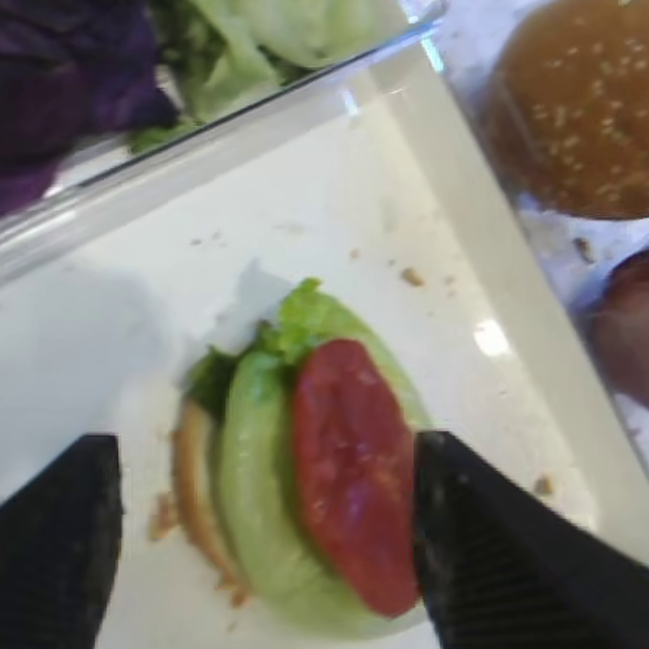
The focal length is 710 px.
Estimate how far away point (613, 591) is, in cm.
7.0
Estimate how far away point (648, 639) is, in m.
0.06
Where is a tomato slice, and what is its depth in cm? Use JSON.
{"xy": [354, 442], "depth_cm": 20.5}
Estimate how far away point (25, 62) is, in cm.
18.1
